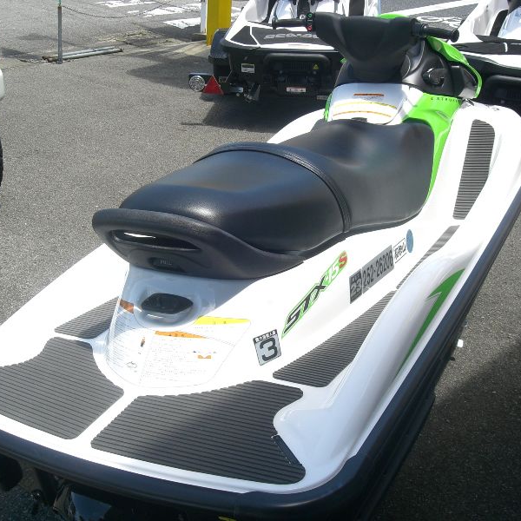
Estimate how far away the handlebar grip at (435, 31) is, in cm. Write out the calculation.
Endpoints: (416, 28), (458, 36)
Physical size ≈ 14.2 cm
Size in the image = √((458 − 416)² + (36 − 28)²) = 43 px
Focal length ≈ 760 px
Distance from the camera = focal length × physical size ÷ size in the image = 760 × 14.2 ÷ 43 = 251.0 cm
